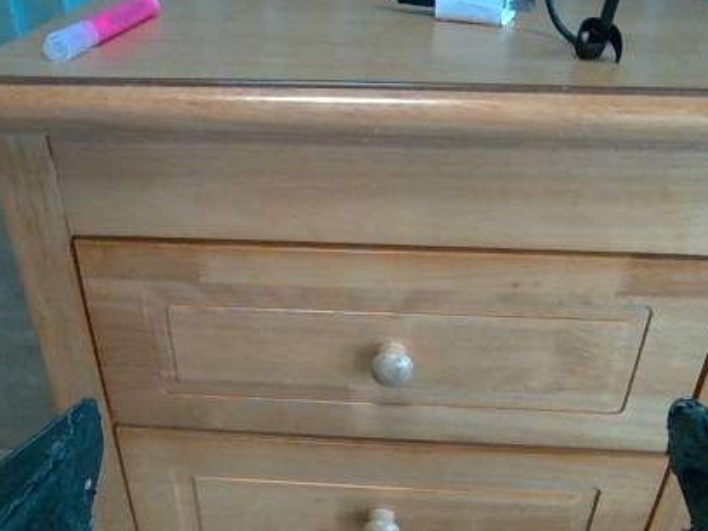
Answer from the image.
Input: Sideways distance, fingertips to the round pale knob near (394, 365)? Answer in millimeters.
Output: 36 millimeters right, roughly.
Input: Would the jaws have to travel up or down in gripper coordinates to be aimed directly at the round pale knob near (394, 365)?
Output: It's down in the gripper's frame.
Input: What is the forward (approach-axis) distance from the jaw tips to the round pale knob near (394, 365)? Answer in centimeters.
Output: The round pale knob near (394, 365): 23.8 centimeters.
